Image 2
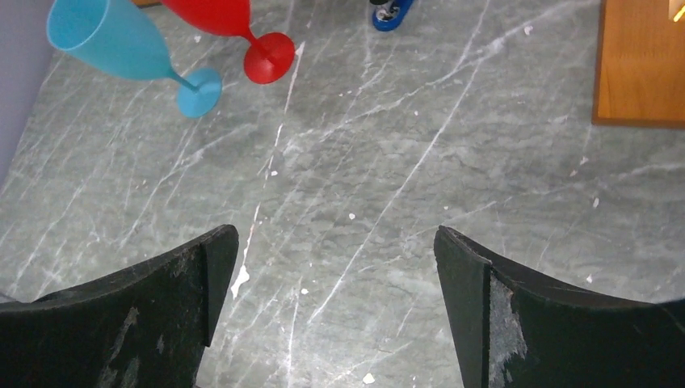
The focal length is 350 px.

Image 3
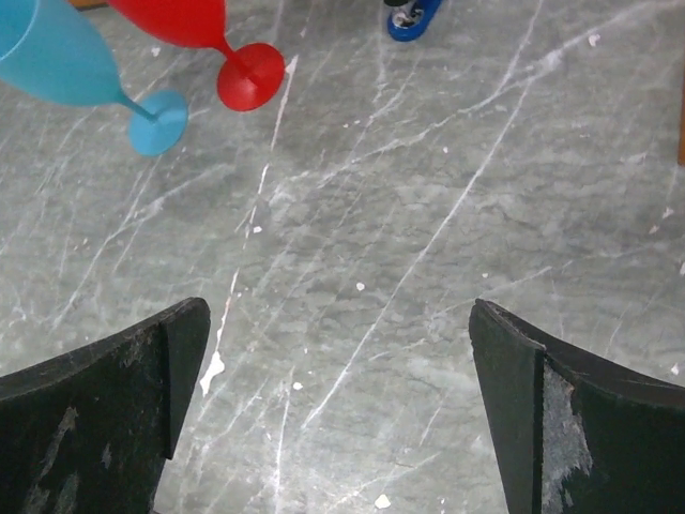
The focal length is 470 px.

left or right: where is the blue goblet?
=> Left
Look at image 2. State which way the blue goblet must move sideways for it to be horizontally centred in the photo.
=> Right
